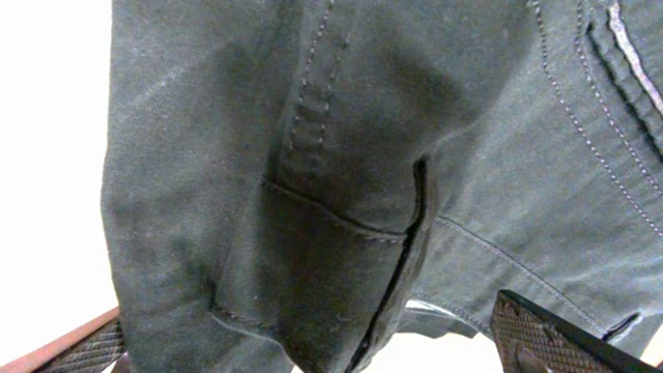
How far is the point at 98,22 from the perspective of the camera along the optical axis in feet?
0.259

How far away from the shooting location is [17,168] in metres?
0.094

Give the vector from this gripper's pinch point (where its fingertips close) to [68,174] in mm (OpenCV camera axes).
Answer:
(-77, -38, 4)

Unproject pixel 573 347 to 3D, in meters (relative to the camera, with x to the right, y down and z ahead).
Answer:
(0.046, 0.031, 0.064)

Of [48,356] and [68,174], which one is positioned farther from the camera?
[68,174]

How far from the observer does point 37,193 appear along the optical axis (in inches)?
3.93

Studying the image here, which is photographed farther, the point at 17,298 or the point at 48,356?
the point at 17,298

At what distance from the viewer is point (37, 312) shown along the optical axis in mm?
124

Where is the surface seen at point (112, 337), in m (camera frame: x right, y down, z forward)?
(-0.048, 0.033, 0.072)

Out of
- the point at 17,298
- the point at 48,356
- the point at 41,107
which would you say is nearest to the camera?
the point at 48,356

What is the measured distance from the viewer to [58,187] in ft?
0.329

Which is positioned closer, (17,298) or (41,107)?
(41,107)

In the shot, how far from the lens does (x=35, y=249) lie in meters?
0.110

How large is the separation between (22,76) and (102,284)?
7.6 cm

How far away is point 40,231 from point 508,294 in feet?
0.465

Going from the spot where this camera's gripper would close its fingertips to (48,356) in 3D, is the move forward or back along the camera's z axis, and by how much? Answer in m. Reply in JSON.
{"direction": "back", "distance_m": 0.036}

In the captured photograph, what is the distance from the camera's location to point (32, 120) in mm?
88

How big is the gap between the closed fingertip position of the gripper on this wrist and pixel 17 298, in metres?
0.114

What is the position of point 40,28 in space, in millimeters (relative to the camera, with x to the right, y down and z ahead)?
(-68, -37, 78)

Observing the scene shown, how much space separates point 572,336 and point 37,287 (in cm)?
16.1

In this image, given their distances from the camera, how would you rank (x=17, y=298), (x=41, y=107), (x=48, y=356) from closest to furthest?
(x=48, y=356) → (x=41, y=107) → (x=17, y=298)

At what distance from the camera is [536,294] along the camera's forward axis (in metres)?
0.162

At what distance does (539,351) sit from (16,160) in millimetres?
143

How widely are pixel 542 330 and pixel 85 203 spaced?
5.12 inches

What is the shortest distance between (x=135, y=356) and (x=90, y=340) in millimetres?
20

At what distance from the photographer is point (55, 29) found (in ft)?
0.257
